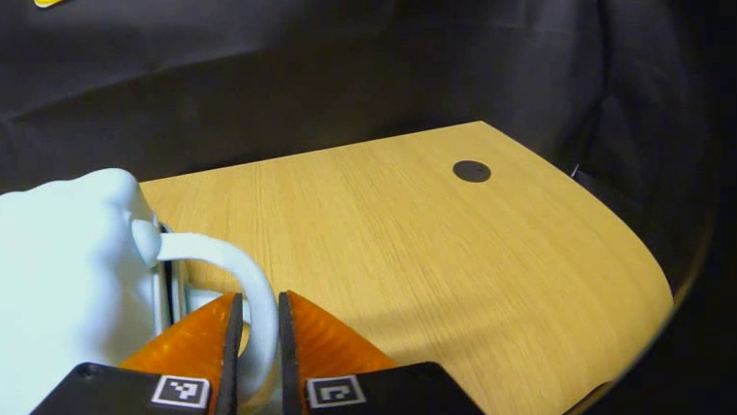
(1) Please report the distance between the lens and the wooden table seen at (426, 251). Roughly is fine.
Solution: 30 cm
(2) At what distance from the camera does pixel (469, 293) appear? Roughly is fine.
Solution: 26 cm
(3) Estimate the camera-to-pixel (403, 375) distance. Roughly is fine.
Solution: 8 cm
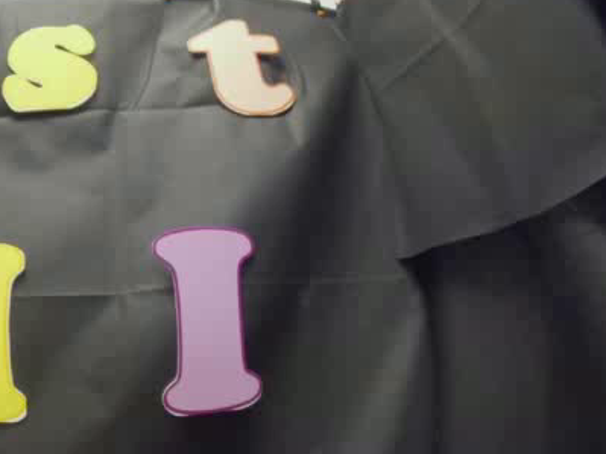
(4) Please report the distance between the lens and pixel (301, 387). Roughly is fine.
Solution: 83 cm
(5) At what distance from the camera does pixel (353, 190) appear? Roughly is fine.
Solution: 104 cm
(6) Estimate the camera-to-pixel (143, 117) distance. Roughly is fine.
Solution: 94 cm
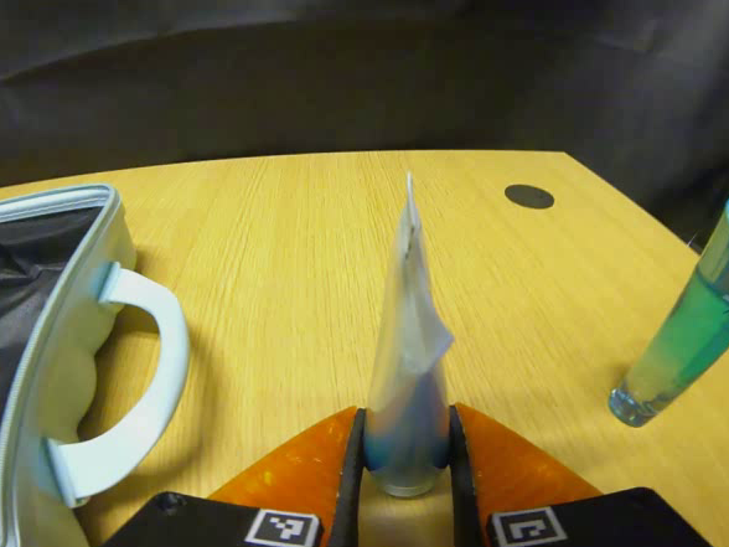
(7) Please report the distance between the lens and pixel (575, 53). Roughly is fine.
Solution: 35 cm
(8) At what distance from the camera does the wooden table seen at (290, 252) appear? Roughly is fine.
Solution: 28 cm
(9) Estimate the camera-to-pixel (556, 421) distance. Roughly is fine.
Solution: 16 cm
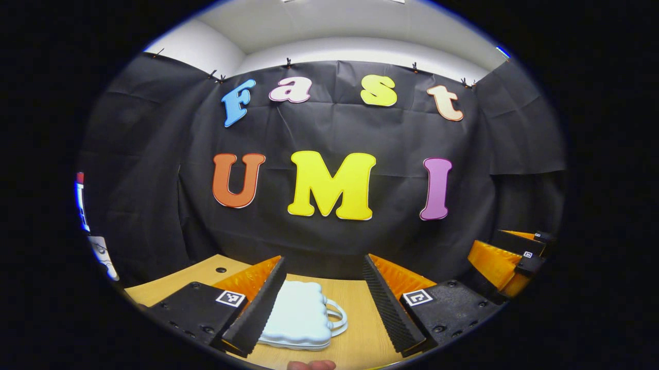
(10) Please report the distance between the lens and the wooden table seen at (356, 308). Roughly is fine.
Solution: 42 cm
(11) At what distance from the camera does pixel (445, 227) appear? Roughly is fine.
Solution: 56 cm
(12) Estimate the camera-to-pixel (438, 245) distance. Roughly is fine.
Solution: 57 cm
